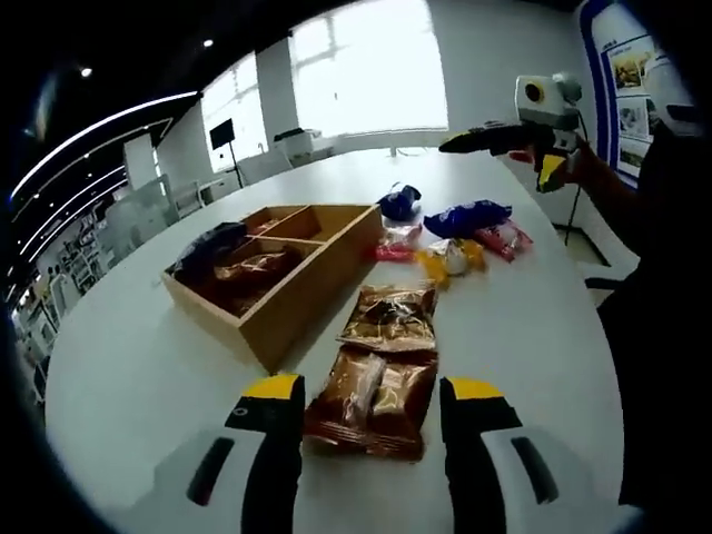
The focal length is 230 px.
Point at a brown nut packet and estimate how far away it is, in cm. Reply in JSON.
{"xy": [392, 316], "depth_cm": 15.8}
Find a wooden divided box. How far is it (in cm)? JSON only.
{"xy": [335, 238], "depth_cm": 19.4}
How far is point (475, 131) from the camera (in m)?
0.229
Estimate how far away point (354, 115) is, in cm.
214.8
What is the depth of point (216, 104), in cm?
255.6
